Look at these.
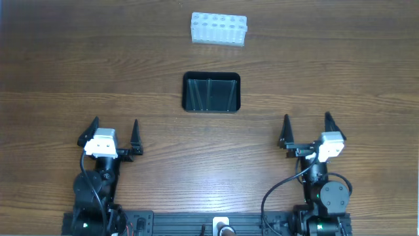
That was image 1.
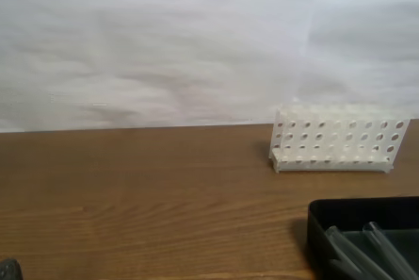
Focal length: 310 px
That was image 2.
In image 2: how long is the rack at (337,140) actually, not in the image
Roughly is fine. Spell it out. nineteen centimetres
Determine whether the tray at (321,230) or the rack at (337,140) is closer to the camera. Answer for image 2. the tray
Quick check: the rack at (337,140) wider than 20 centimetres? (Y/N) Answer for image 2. N
